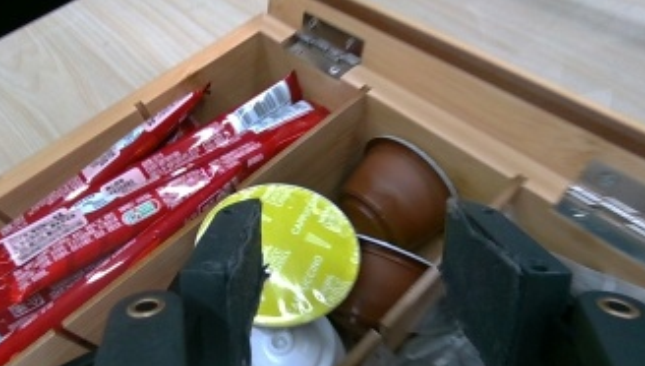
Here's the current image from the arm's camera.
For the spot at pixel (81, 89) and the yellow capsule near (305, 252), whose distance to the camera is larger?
spot at pixel (81, 89)
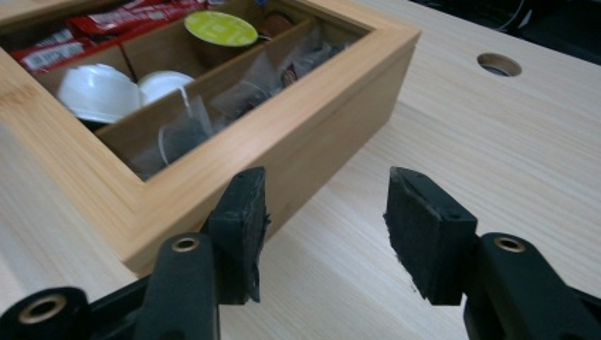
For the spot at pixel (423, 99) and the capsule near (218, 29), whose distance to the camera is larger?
spot at pixel (423, 99)
